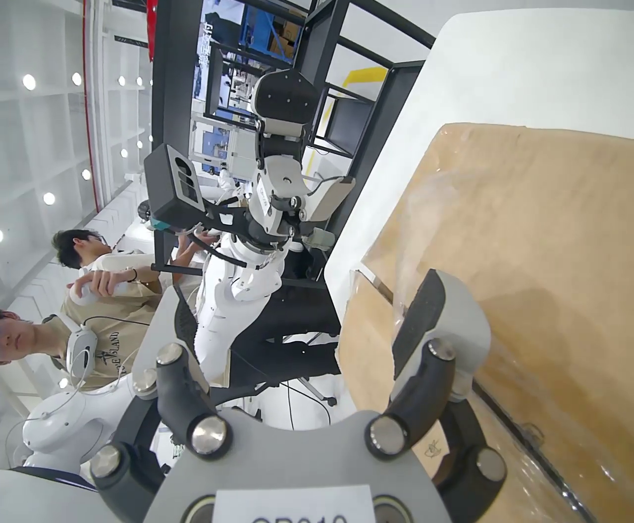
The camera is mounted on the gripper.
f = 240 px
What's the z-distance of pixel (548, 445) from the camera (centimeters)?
8.9 cm

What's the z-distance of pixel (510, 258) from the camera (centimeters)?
11.5 cm

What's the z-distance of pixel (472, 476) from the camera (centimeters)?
6.0 cm

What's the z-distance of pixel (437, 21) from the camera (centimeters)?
113.4 cm

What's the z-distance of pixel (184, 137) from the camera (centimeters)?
70.6 cm

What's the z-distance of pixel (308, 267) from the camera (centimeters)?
126.2 cm

